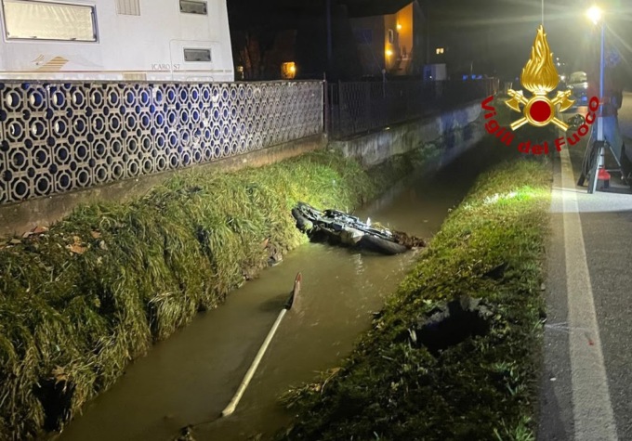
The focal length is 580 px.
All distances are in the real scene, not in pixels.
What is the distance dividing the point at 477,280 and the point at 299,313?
243 centimetres

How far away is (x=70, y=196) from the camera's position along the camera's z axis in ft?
22.3

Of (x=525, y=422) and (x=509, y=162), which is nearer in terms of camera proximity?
(x=525, y=422)

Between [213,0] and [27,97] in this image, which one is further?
[213,0]

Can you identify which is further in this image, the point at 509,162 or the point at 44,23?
the point at 509,162

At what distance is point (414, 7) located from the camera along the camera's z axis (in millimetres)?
46969

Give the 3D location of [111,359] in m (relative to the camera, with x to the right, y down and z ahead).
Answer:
(-1.92, 1.31, 5.43)

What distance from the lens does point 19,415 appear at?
452cm

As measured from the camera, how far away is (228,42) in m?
11.7

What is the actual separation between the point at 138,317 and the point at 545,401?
4008mm

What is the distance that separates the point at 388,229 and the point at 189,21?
533cm

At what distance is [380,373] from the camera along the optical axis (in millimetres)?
4402

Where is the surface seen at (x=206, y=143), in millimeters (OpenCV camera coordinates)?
(-1823, -1288, 9672)

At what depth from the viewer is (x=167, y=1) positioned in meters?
10.3

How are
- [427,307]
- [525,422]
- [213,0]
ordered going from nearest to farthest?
1. [525,422]
2. [427,307]
3. [213,0]

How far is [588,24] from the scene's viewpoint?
10844mm

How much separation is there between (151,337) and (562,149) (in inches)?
540

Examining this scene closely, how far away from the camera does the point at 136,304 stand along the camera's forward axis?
5.92 metres

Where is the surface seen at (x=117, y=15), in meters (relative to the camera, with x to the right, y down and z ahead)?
(-3.24, -3.35, 9.46)

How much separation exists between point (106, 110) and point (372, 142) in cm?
945

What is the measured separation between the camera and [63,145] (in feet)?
22.4

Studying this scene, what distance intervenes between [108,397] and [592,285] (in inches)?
185

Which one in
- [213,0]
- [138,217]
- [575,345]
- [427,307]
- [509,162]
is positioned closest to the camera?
[575,345]
